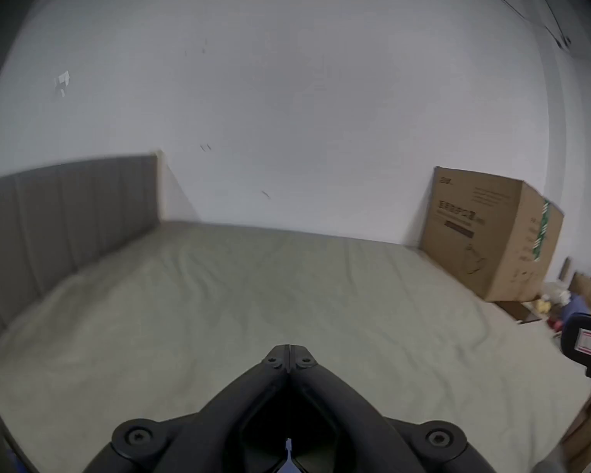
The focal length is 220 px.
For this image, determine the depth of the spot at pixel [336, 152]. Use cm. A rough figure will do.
The spot at pixel [336, 152] sits about 103 centimeters away.
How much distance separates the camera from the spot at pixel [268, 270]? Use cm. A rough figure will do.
It's about 67 centimeters away.
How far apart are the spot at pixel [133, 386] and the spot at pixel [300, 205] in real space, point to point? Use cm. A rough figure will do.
I'd say 100 centimeters.
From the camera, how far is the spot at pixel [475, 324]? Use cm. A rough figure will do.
It's 49 centimeters away.
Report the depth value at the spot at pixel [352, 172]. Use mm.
I'd say 1059 millimeters.
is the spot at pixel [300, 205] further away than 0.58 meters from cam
Yes.
